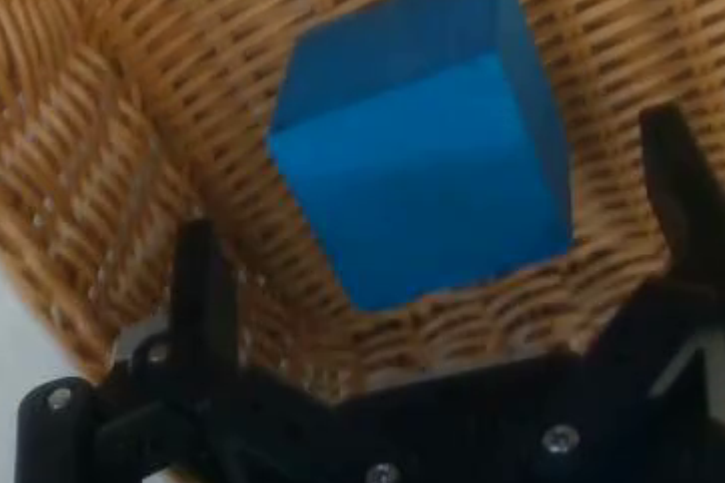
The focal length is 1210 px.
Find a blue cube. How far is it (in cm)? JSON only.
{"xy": [419, 143], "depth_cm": 24.1}
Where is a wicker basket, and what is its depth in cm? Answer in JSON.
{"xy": [75, 25], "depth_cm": 29.1}
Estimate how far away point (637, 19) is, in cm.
27.4
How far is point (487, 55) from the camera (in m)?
0.228
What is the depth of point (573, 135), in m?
0.295
